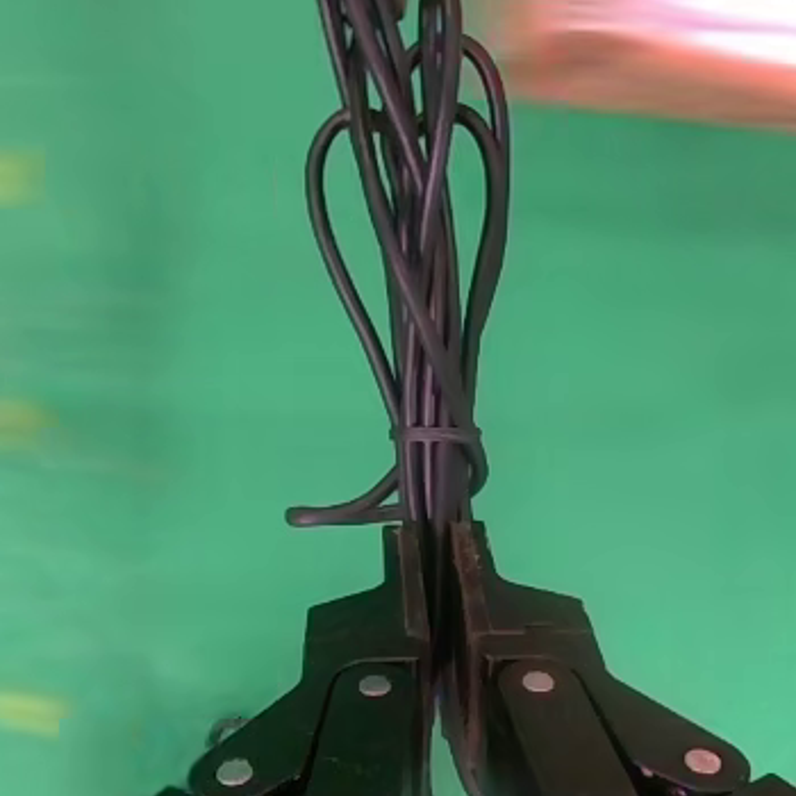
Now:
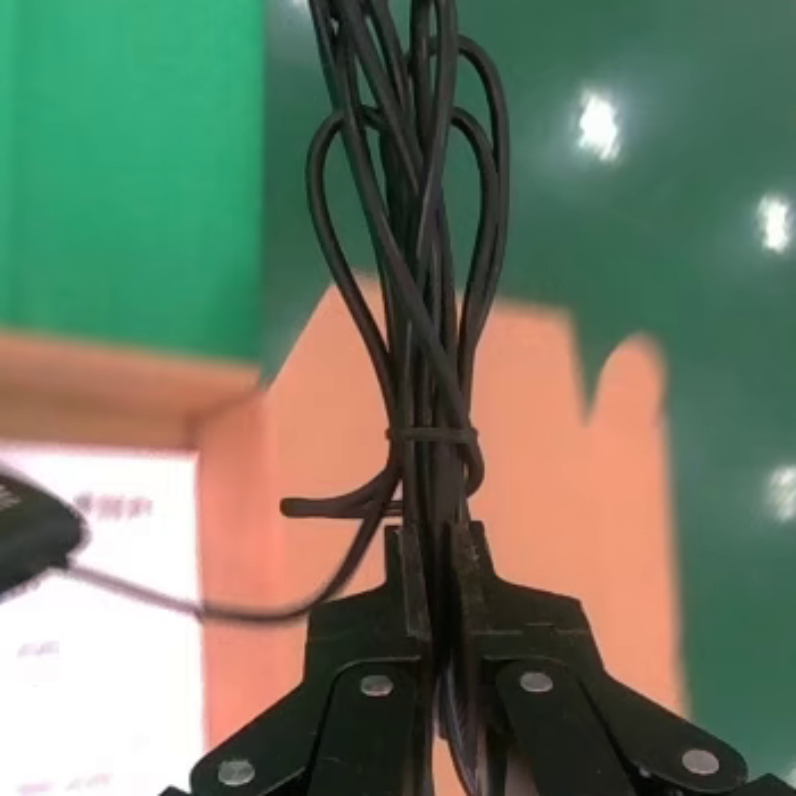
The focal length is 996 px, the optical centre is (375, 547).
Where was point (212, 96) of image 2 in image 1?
out of view
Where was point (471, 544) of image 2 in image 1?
on the gripper
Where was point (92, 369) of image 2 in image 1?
out of view
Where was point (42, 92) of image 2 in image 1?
out of view
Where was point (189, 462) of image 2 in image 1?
out of view
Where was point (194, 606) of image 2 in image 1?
out of view
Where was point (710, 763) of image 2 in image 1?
on the gripper
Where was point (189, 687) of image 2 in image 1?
out of view
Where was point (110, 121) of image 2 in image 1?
out of view
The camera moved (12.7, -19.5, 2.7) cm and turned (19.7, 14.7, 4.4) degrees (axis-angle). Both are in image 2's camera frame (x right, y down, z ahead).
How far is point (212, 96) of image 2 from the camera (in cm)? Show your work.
Match in image 1: out of view, so can't triangulate
Estimated depth ≈ 44.5 cm
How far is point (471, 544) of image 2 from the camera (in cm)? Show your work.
Match in image 1: it moves with the camera, so can't triangulate
Estimated depth ≈ 14.6 cm
